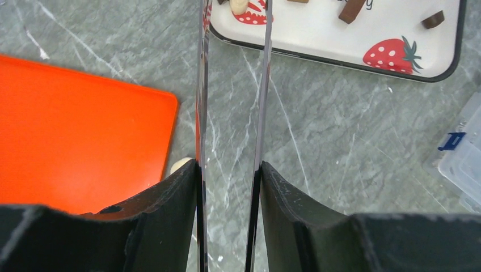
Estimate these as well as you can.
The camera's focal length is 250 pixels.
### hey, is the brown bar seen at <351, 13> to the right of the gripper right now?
yes

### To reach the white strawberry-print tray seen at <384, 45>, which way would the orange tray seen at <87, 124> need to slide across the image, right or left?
right

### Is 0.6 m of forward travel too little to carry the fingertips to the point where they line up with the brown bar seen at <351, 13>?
no

